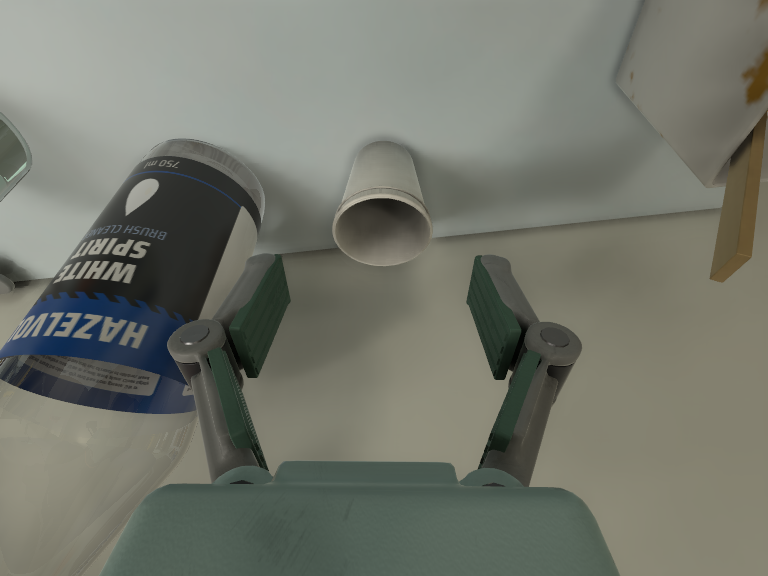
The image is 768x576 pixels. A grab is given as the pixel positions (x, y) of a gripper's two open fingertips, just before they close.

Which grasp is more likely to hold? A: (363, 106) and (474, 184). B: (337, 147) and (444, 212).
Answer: B

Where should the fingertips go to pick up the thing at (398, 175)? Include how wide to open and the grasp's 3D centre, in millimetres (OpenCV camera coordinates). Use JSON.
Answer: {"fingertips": [[319, 196], [447, 198]], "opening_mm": 76, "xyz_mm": [0, -53, 195]}

